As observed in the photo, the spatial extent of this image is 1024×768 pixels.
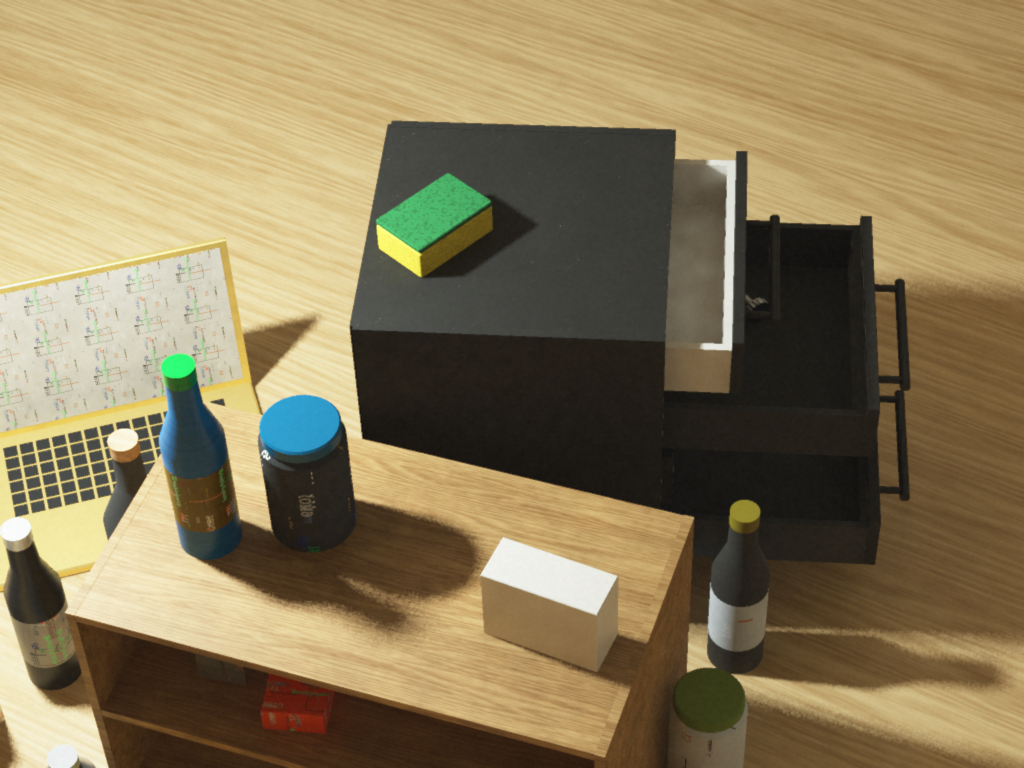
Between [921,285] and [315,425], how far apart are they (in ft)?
3.38

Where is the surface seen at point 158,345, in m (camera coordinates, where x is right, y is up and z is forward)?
(-0.414, 0.045, 2.598)

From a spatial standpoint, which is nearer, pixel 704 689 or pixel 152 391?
pixel 704 689

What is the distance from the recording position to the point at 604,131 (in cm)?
232.0

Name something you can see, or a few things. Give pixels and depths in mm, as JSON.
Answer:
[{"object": "jar", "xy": [707, 721], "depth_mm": 2148}]

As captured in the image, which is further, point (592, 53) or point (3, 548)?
point (592, 53)

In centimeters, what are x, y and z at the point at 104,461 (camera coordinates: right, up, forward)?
(-47.4, -9.0, 258.1)

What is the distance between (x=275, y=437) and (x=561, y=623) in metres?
0.31

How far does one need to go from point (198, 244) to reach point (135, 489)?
0.40m

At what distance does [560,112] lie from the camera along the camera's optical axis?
302.1cm

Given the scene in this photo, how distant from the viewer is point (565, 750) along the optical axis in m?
1.94

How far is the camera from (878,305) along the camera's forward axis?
274.4 centimetres

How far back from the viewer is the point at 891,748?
229.1 centimetres

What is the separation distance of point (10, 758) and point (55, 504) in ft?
1.11

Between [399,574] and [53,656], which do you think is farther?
[53,656]

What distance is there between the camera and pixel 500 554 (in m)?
1.98

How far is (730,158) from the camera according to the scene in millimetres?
2945

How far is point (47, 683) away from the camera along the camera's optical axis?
7.753ft
